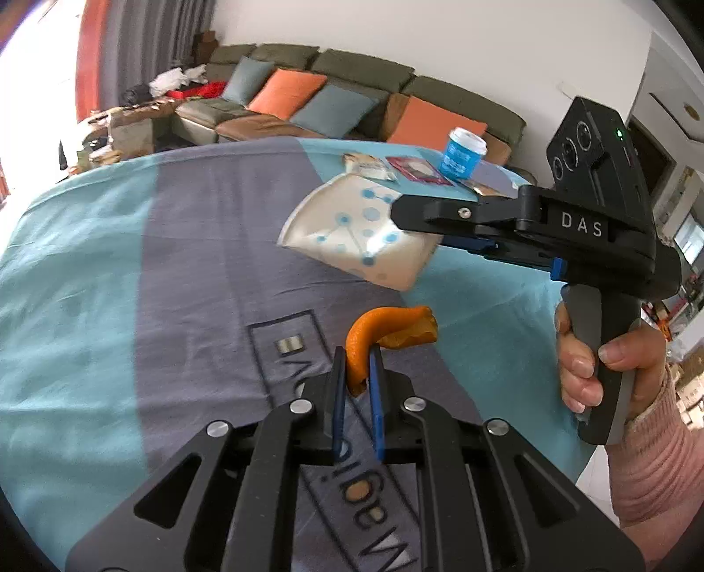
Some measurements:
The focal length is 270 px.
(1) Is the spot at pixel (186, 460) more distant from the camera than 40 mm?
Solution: yes
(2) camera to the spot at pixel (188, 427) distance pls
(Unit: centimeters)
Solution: 8.8
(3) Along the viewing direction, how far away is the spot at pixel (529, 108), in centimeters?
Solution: 107.0
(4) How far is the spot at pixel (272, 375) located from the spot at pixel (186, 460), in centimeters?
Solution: 6.9
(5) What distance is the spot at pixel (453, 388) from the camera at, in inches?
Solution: 5.4
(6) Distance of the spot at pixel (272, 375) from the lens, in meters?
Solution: 0.119
